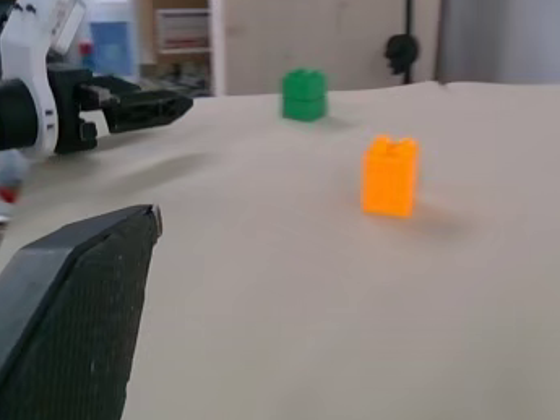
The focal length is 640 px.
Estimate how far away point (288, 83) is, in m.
0.603
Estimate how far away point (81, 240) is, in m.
0.079
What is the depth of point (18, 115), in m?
0.431
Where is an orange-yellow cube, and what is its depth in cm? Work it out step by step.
Location: (390, 164)
Edge pixels: (387, 214), (393, 141)
Size in the image = sqrt((393 - 387)**2 + (214 - 141)**2) = 73 px
Actual size ~ 4.7 cm
Depth = focal length * actual size / size in the image = 640 * 4.7 / 73 = 41.2 cm
